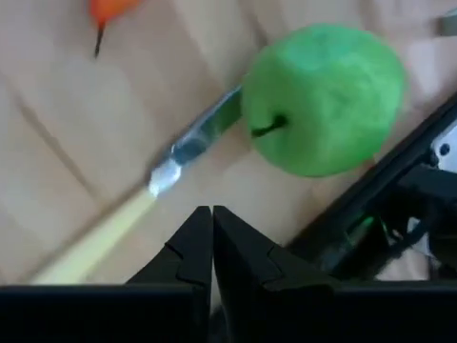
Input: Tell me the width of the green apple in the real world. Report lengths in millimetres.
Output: 71 mm.
